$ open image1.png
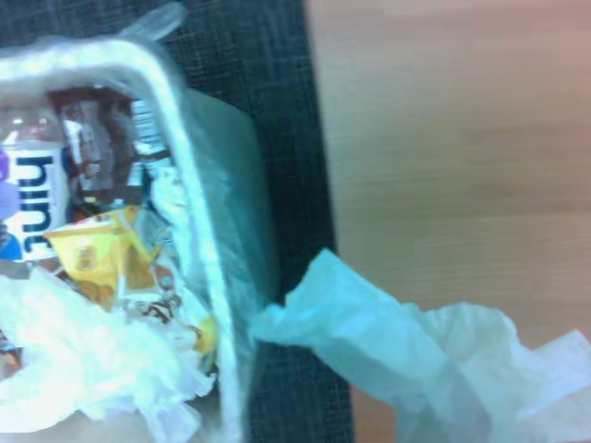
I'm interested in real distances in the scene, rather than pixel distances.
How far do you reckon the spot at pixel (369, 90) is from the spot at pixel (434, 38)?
39 millimeters.
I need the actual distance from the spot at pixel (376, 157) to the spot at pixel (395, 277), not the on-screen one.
63 millimeters.
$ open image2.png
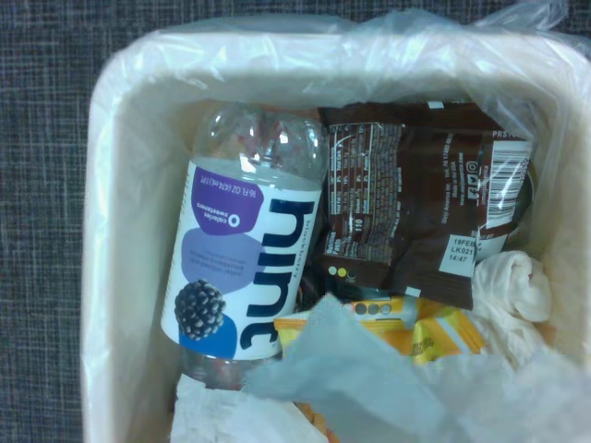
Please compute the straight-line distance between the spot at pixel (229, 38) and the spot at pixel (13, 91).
207 millimeters.
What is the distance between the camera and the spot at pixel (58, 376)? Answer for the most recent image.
406 millimeters.
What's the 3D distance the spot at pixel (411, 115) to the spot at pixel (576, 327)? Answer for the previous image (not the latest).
135 millimeters.
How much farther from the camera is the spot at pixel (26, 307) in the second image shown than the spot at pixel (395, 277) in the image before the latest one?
112 millimeters.
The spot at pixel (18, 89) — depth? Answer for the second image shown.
380 millimeters.
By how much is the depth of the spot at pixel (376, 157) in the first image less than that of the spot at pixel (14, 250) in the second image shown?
113 millimeters.
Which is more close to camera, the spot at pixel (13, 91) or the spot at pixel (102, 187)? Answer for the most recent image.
The spot at pixel (102, 187).
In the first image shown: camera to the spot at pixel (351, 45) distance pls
278 millimeters.
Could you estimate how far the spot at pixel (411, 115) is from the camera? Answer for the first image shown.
279 millimeters.
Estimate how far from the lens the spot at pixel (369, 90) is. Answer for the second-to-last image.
280 millimeters.
